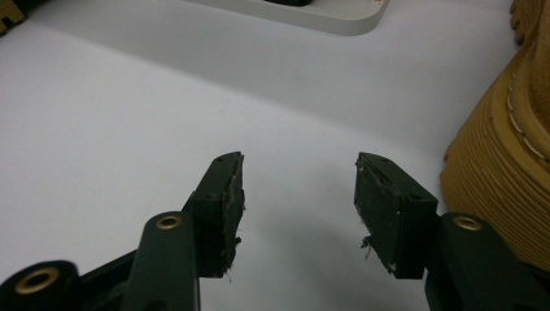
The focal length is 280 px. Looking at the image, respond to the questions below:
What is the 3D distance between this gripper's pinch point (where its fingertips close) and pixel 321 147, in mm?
39

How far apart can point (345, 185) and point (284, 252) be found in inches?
1.65

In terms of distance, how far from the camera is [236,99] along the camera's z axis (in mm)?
170

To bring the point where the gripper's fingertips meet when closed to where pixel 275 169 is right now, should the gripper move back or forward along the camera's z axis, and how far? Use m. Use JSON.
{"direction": "forward", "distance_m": 0.029}

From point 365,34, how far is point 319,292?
0.168 metres

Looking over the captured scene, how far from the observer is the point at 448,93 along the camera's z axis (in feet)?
0.522

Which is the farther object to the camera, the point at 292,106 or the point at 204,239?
the point at 292,106

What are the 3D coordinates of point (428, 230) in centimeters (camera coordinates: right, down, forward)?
(3.8, 1.8, 6.8)

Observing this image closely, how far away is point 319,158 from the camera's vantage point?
14.3 centimetres

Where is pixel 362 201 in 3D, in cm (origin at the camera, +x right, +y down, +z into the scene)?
(2.8, 1.5, 8.9)

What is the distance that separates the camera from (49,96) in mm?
187

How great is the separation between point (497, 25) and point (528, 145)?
5.95 inches

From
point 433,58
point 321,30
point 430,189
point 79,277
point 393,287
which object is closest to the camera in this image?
point 79,277

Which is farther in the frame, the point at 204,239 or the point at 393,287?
the point at 393,287

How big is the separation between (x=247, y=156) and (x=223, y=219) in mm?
78

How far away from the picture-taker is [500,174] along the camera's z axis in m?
0.092

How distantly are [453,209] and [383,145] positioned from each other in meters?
0.043

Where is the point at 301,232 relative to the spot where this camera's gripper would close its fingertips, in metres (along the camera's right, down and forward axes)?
(0.003, 0.027, 0.011)

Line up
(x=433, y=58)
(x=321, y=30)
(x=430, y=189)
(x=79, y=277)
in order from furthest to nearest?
(x=321, y=30) > (x=433, y=58) > (x=430, y=189) > (x=79, y=277)

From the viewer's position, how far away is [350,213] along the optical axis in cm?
12.6

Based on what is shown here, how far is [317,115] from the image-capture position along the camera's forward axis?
158mm

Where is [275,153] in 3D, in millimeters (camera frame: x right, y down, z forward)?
(1, -1, 147)

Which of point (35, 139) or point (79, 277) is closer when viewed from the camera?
point (79, 277)

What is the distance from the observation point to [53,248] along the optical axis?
12.8cm

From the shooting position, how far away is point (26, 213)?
0.457ft

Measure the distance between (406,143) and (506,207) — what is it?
2.27 inches

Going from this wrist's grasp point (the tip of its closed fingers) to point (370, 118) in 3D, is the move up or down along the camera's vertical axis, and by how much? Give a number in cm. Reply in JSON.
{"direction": "up", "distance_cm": 2.7}
